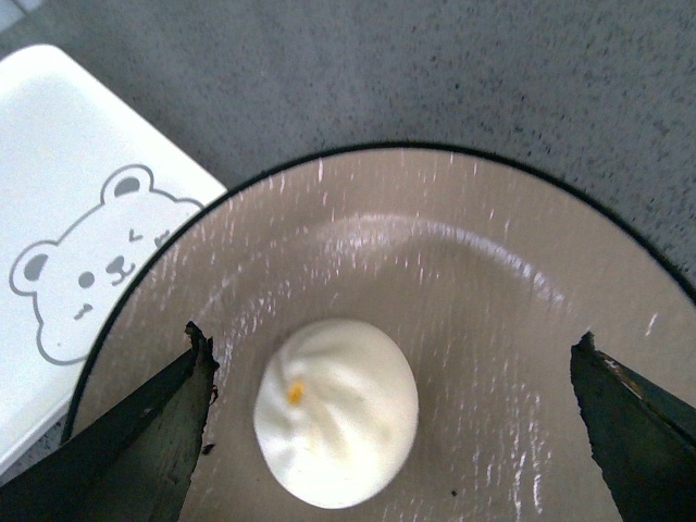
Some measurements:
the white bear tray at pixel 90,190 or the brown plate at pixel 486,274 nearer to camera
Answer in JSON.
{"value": "brown plate"}
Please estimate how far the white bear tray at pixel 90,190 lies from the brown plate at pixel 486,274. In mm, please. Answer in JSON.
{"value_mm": 241}
